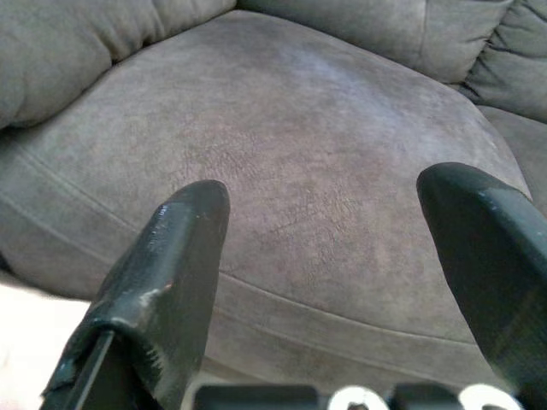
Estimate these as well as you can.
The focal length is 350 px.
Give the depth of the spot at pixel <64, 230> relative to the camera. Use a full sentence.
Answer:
Relative to the camera, the spot at pixel <64, 230> sits at a depth of 10.7 inches.
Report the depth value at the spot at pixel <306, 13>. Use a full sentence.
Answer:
The spot at pixel <306, 13> is at a depth of 23.1 inches.
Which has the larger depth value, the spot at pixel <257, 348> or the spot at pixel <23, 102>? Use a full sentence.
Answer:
Out of the spot at pixel <257, 348> and the spot at pixel <23, 102>, the one further from the camera is the spot at pixel <257, 348>.
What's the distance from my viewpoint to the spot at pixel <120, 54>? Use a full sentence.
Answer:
The distance from the camera to the spot at pixel <120, 54> is 13.1 inches.
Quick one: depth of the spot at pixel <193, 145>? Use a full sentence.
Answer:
The distance from the camera to the spot at pixel <193, 145> is 11.2 inches.
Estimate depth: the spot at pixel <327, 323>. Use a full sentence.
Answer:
The camera is separated from the spot at pixel <327, 323> by 11.0 inches.
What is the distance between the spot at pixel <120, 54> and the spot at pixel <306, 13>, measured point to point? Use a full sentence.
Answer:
From the spot at pixel <120, 54> to the spot at pixel <306, 13> it is 14.5 inches.
